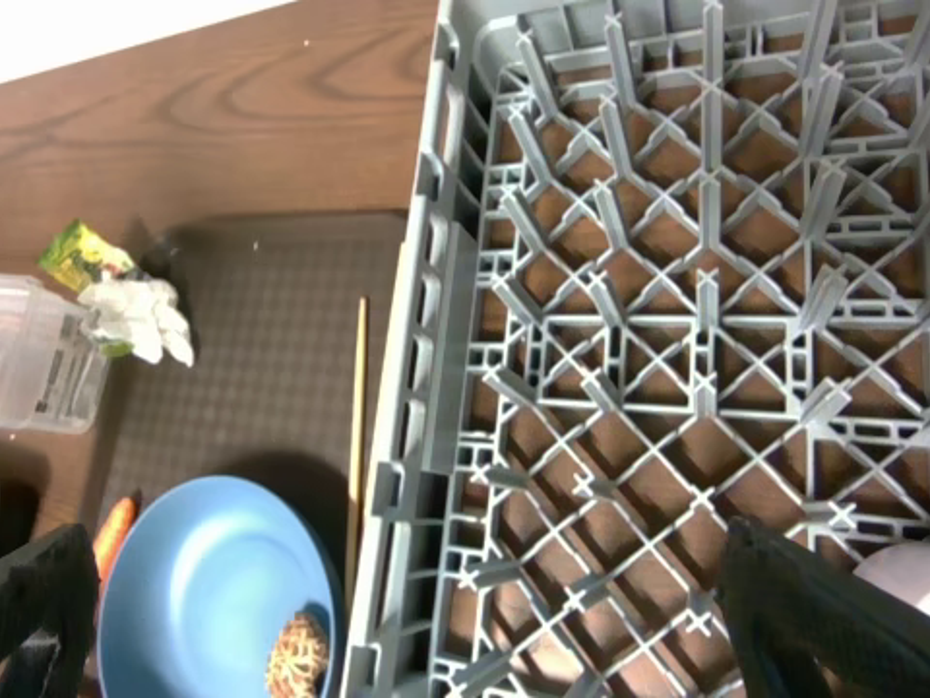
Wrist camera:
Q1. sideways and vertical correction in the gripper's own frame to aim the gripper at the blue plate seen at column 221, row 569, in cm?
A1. left 14.9cm, down 28.5cm

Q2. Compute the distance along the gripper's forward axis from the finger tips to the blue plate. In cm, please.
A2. 29.5cm

